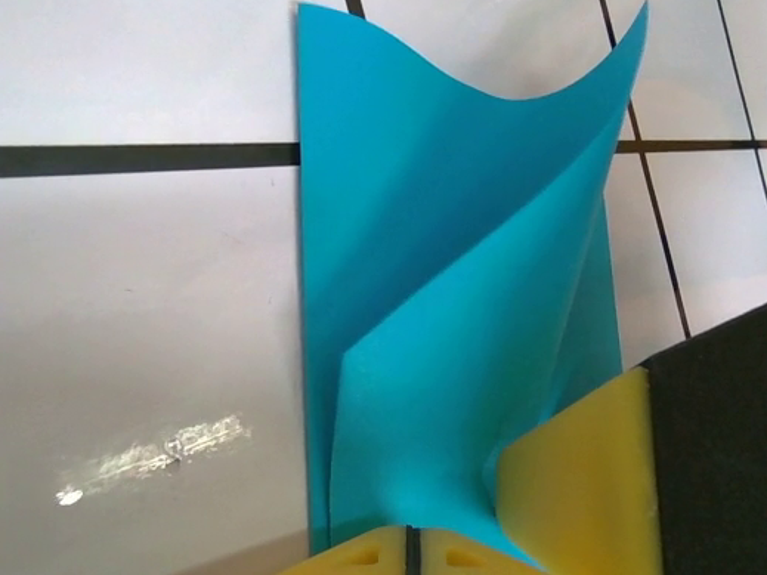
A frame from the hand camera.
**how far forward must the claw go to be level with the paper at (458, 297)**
The paper at (458, 297) is 0.036 m ahead.

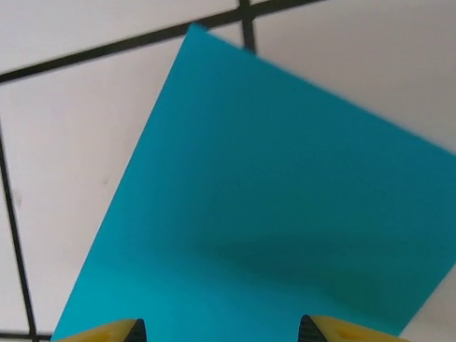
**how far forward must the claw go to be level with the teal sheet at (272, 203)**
The teal sheet at (272, 203) is 0.029 m ahead.

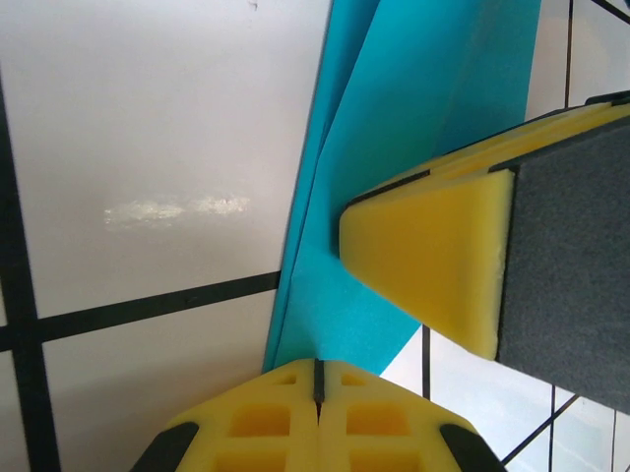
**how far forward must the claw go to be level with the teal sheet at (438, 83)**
The teal sheet at (438, 83) is 0.055 m ahead.

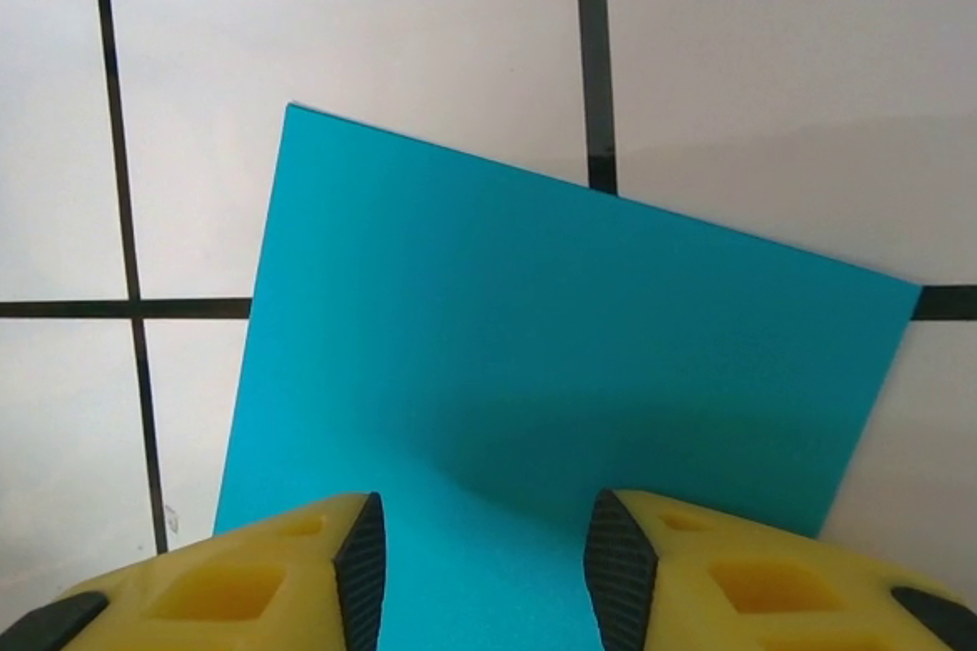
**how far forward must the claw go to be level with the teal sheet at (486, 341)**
The teal sheet at (486, 341) is 0.016 m ahead.

